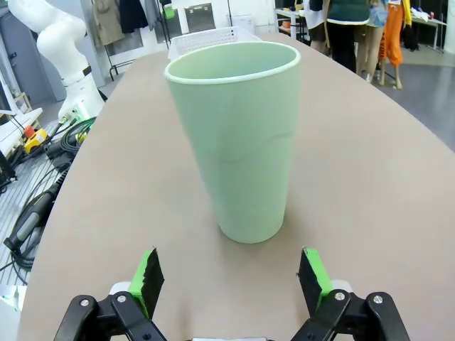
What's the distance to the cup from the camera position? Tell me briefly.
Looks like 5.9 inches.
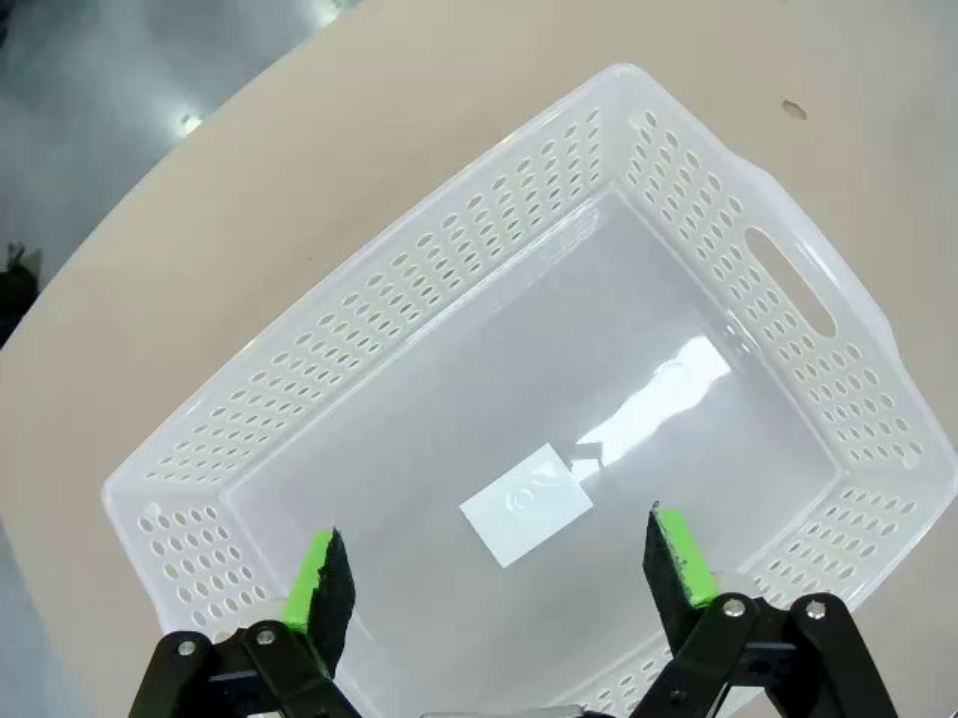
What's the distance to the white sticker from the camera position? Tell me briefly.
Looks like 9.4 inches.
